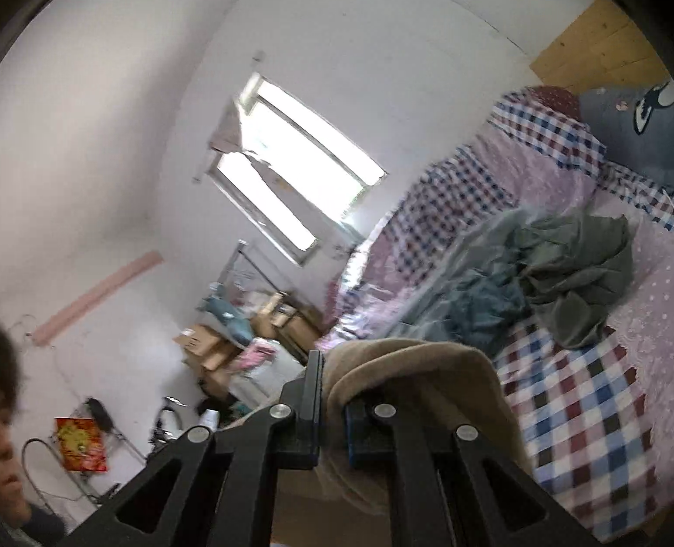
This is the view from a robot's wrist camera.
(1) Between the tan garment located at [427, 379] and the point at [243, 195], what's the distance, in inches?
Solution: I get 84.8 inches.
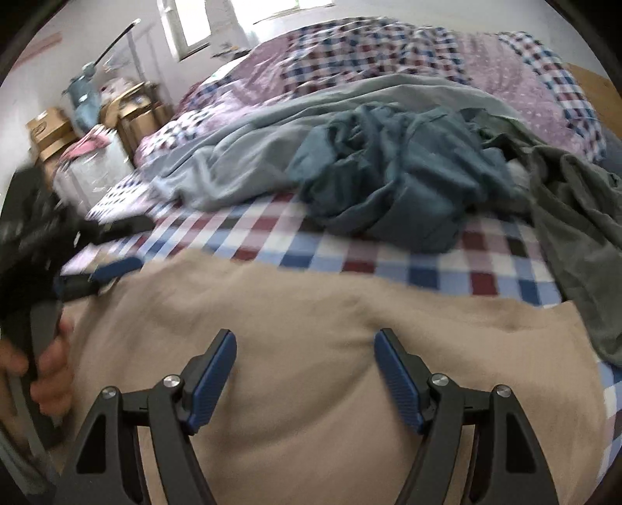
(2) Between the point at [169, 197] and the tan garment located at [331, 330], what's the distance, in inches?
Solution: I get 15.1 inches.
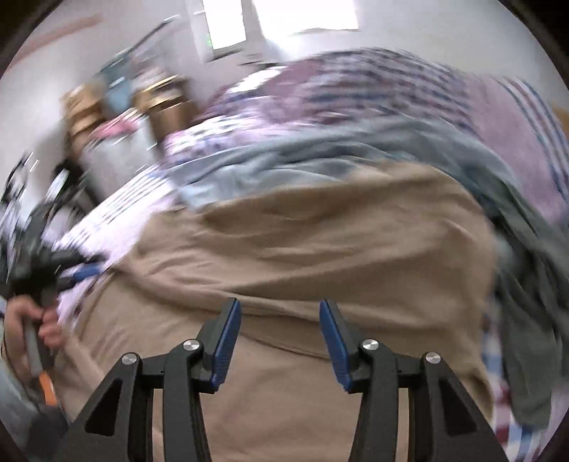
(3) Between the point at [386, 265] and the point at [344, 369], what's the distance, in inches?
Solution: I get 5.3 inches.
